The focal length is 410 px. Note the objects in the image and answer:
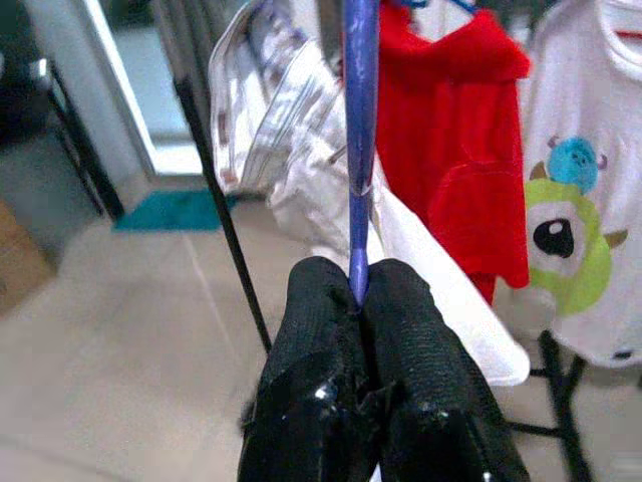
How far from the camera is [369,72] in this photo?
0.225ft

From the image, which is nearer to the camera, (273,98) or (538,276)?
(273,98)

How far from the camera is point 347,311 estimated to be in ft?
0.238

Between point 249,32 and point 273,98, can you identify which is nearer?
point 273,98

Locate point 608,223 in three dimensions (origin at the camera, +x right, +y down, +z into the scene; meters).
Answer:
(0.422, -0.021, 0.595)

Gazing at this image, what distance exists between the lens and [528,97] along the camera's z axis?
60.7 cm

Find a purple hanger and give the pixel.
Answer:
[360, 151]

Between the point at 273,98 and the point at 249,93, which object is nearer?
the point at 273,98

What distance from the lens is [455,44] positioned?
0.444m

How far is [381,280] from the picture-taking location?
8.1 cm

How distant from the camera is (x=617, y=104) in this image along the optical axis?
52.9cm

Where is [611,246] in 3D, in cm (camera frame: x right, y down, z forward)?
(43.7, 1.3, 61.0)

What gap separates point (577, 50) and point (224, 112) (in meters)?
0.528

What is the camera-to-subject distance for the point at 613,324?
26.83 inches

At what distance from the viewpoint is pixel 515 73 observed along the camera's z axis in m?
0.423

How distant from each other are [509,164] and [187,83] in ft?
1.632

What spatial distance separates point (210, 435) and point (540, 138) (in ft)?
3.017
